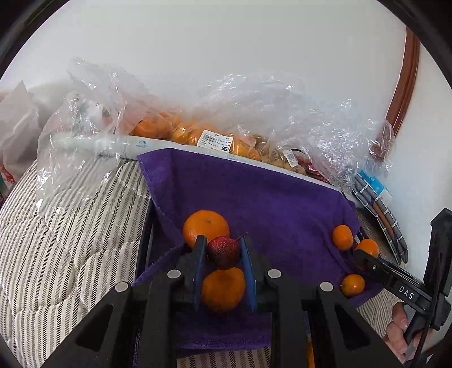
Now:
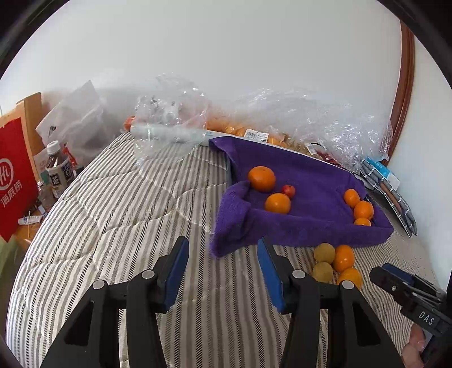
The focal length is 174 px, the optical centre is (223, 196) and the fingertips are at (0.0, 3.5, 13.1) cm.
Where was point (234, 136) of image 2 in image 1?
[178, 146]
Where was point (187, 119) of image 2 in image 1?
[107, 127]
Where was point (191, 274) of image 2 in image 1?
out of view
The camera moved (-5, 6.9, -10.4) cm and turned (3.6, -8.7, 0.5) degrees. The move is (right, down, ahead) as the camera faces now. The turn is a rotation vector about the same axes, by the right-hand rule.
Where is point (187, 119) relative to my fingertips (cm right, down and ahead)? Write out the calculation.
In image 1: (107, 127)
Lens distortion: too large to triangulate
Estimated depth ≈ 29.0 cm
Right of the camera ≈ -6.5 cm
Down from the camera ≈ -14.0 cm
From the fingertips = (right, down, depth) - fingertips = (-6.5, -14.0, 29.0) - (0.0, 3.5, 13.1) = (-6.5, -17.5, 15.9) cm
Is that point where the fingertips would close? no
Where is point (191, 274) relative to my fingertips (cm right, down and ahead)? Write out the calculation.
In image 1: out of view, so can't triangulate
Estimated depth ≈ 14.4 cm
Right of the camera ≈ -2.8 cm
Down from the camera ≈ 7.0 cm
From the fingertips = (right, down, depth) - fingertips = (-2.8, 7.0, 14.4) - (0.0, 3.5, 13.1) = (-2.8, 3.5, 1.3) cm
Is that point where the fingertips would close? no
